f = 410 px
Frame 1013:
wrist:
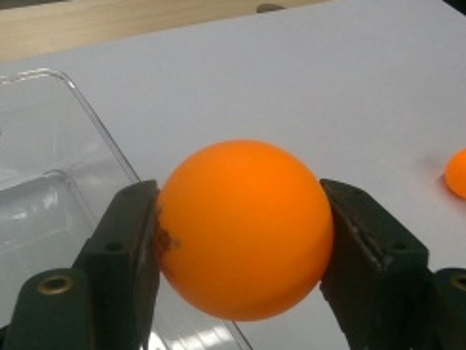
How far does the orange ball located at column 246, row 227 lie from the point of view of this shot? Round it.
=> approximately 7 centimeters
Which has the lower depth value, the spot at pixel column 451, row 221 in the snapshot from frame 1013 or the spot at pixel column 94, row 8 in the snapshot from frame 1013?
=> the spot at pixel column 451, row 221 in the snapshot from frame 1013
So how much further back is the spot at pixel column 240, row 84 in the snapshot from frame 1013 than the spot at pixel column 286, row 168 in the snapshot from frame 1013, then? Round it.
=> approximately 28 centimeters
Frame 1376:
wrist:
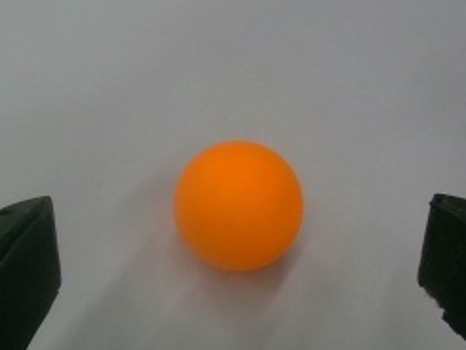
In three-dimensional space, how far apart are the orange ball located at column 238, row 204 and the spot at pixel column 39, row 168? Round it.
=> approximately 8 centimeters
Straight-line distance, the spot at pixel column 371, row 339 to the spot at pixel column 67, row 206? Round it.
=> approximately 11 centimeters
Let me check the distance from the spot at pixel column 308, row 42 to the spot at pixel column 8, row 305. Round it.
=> approximately 21 centimeters
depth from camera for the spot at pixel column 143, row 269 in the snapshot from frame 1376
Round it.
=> approximately 13 centimeters
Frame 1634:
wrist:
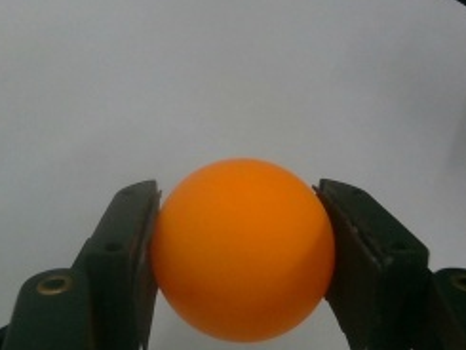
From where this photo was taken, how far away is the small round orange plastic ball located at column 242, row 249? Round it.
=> approximately 7 centimeters
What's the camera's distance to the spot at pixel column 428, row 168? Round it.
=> approximately 26 centimeters
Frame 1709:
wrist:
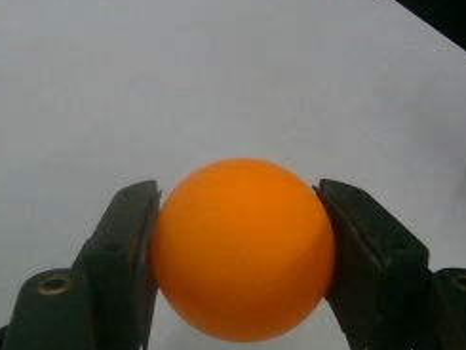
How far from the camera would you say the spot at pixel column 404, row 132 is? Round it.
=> approximately 33 centimeters
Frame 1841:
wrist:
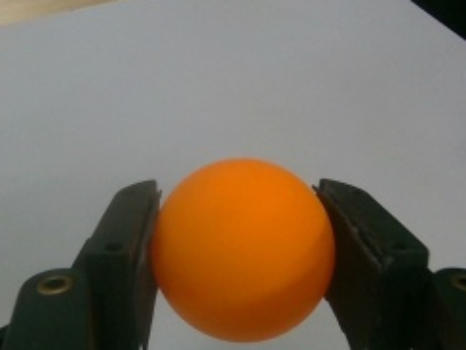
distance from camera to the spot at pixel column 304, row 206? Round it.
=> approximately 7 centimeters
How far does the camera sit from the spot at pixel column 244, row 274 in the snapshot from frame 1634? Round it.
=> approximately 7 centimeters
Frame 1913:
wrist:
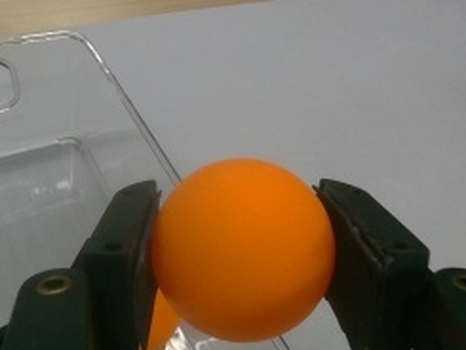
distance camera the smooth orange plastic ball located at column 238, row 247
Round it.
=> approximately 7 centimeters
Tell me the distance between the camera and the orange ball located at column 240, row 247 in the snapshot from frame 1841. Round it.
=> approximately 7 centimeters
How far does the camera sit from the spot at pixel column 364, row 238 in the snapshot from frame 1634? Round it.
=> approximately 7 centimeters
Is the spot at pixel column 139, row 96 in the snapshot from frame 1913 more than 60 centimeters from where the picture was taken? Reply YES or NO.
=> NO
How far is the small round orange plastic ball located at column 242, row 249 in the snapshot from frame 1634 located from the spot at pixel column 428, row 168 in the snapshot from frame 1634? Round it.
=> approximately 23 centimeters
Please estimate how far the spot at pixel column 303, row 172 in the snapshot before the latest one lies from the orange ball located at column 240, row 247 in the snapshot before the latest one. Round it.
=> approximately 24 centimeters
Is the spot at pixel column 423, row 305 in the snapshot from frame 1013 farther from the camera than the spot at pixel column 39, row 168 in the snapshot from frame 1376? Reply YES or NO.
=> NO
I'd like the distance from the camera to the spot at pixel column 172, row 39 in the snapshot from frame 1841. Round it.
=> approximately 35 centimeters
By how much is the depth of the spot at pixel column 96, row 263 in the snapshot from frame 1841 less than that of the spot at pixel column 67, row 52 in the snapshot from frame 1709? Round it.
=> 18 centimeters
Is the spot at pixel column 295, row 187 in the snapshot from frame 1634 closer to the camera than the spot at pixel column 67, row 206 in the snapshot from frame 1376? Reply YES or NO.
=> YES
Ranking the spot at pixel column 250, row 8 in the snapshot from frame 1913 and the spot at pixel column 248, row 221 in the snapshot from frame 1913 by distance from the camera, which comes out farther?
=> the spot at pixel column 250, row 8 in the snapshot from frame 1913
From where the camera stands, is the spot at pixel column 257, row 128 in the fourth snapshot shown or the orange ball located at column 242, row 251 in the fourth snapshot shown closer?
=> the orange ball located at column 242, row 251 in the fourth snapshot shown
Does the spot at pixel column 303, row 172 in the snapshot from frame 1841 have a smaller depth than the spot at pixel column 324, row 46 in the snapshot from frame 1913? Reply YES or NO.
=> YES
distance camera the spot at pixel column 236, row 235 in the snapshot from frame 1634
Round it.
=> approximately 7 centimeters
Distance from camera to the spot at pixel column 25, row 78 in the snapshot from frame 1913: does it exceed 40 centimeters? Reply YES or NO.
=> NO
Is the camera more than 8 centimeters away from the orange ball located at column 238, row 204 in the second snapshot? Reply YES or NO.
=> YES
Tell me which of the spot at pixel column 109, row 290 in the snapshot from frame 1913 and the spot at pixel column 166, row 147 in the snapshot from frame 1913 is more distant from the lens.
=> the spot at pixel column 166, row 147 in the snapshot from frame 1913
